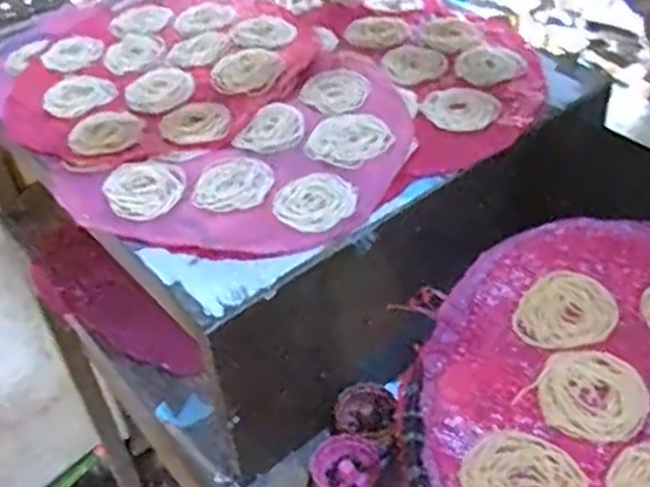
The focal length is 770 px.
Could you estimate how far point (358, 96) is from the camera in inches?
31.21

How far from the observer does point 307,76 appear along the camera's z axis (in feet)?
2.72

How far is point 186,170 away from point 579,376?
15.89 inches

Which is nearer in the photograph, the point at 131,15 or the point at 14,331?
the point at 131,15

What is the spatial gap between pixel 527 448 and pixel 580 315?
0.418 ft

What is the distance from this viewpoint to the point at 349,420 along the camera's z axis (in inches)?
30.03

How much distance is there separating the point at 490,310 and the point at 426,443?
0.13m

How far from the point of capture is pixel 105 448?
5.196ft

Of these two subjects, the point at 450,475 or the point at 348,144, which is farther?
the point at 348,144

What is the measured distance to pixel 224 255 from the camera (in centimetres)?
66.1

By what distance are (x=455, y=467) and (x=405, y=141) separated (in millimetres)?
348

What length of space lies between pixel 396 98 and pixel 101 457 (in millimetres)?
1122

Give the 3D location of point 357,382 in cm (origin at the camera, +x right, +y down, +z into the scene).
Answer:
(3.3, 13.9, 77.3)

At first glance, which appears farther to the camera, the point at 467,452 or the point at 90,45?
the point at 90,45

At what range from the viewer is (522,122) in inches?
30.56

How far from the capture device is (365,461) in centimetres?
72.9

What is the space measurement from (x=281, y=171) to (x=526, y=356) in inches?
11.62

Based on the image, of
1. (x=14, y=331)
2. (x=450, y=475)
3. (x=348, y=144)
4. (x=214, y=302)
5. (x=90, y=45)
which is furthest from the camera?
(x=14, y=331)

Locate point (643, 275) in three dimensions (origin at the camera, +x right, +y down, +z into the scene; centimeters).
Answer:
(25.1, 2.6, 60.5)

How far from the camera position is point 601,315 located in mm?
578

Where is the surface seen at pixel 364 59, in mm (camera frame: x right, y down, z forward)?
(45, -203, 858)

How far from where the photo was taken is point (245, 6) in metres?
0.96

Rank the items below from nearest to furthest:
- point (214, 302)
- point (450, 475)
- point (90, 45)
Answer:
point (450, 475) → point (214, 302) → point (90, 45)
